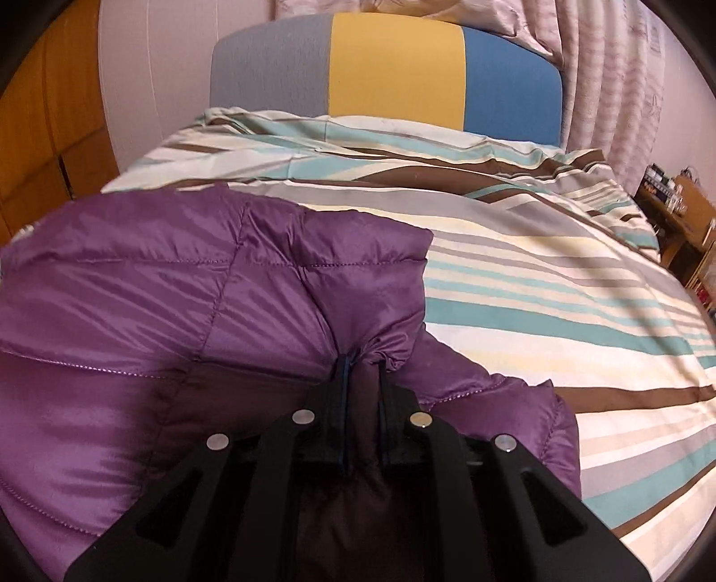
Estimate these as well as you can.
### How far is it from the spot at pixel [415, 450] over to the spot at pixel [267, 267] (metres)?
Straight line: 0.100 metres.

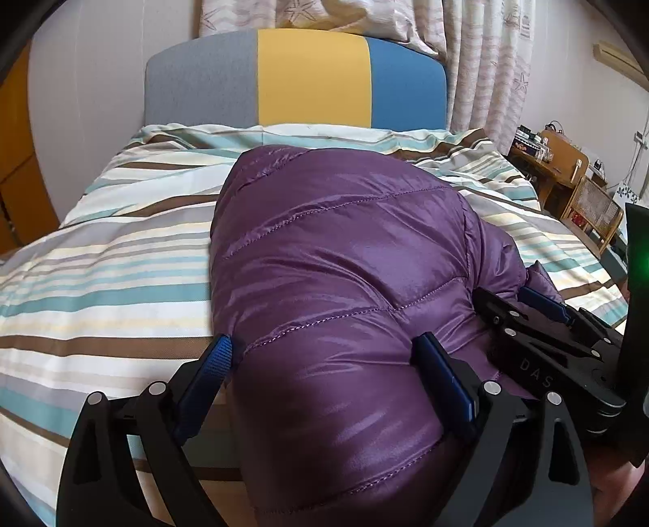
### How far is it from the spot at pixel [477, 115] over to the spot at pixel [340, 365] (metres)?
Straight line: 1.339 metres.

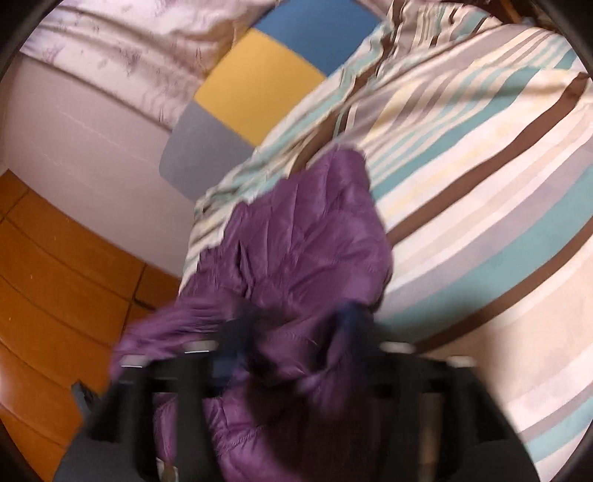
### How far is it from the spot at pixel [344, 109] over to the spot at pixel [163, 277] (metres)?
Straight line: 1.833 metres.

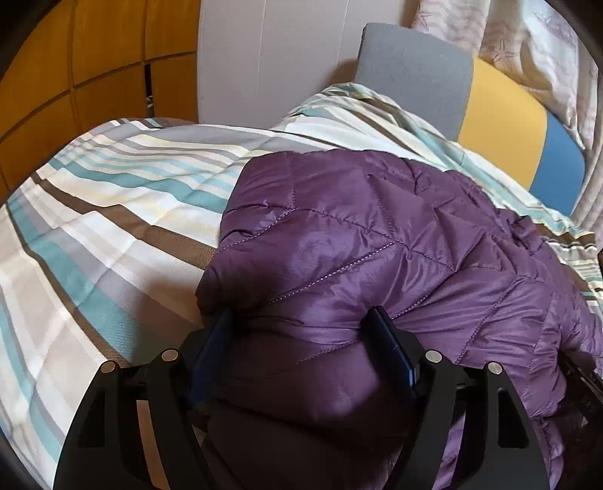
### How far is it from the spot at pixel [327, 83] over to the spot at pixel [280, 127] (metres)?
Straight line: 0.796 metres.

